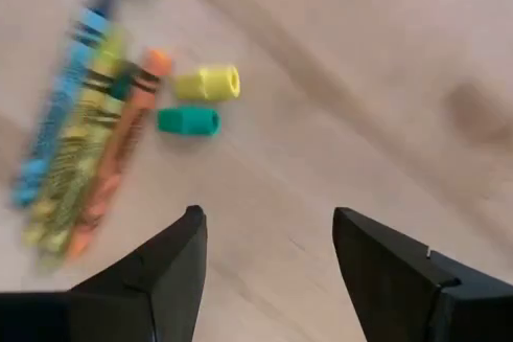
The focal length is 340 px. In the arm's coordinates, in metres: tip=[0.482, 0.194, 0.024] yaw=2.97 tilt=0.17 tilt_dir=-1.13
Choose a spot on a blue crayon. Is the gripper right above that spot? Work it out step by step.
Blue crayon: pixel (90, 28)
Going straight down, the gripper lands at: (277, 194)
Error right in the image ≈ -0.071 m
Error up in the image ≈ 0.064 m
Image right, in the arm's axes = (cos(yaw), sin(yaw)) = (cos(2.97), sin(2.97)) = (-0.985, 0.171)
Image up, in the arm's axes = (-sin(yaw), cos(yaw)) = (-0.171, -0.985)
Move = error right · image right + error up · image up = -0.071 · (-0.985, 0.171) + 0.064 · (-0.171, -0.985) = (0.059, -0.075) m
Goal = tip + move = (0.482, 0.194) + (0.059, -0.075) = (0.541, 0.119) m
Distance to move = √(0.059² + (-0.075)²) = 0.095 m
Lined up (within 0.02 m)? 0.095 ≥ 0.02, so no
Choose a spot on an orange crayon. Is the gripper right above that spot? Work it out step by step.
Orange crayon: pixel (120, 145)
Going straight down, the gripper lands at: (277, 194)
Error right in the image ≈ -0.062 m
Error up in the image ≈ 0.020 m
Image right, in the arm's axes = (cos(yaw), sin(yaw)) = (cos(2.97), sin(2.97)) = (-0.985, 0.171)
Image up, in the arm's axes = (-sin(yaw), cos(yaw)) = (-0.171, -0.985)
Move = error right · image right + error up · image up = -0.062 · (-0.985, 0.171) + 0.020 · (-0.171, -0.985) = (0.058, -0.030) m
Goal = tip + move = (0.482, 0.194) + (0.058, -0.030) = (0.540, 0.164) m
Distance to move = √(0.058² + (-0.030)²) = 0.065 m
Lined up (within 0.02 m)? 0.065 ≥ 0.02, so no
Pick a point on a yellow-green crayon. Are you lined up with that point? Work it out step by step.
Yellow-green crayon: pixel (102, 72)
Going straight down, the gripper lands at: (277, 194)
Error right in the image ≈ -0.067 m
Error up in the image ≈ 0.047 m
Image right, in the arm's axes = (cos(yaw), sin(yaw)) = (cos(2.97), sin(2.97)) = (-0.985, 0.171)
Image up, in the arm's axes = (-sin(yaw), cos(yaw)) = (-0.171, -0.985)
Move = error right · image right + error up · image up = -0.067 · (-0.985, 0.171) + 0.047 · (-0.171, -0.985) = (0.058, -0.058) m
Goal = tip + move = (0.482, 0.194) + (0.058, -0.058) = (0.540, 0.136) m
Distance to move = √(0.058² + (-0.058)²) = 0.082 m
Lined up (within 0.02 m)? 0.082 ≥ 0.02, so no
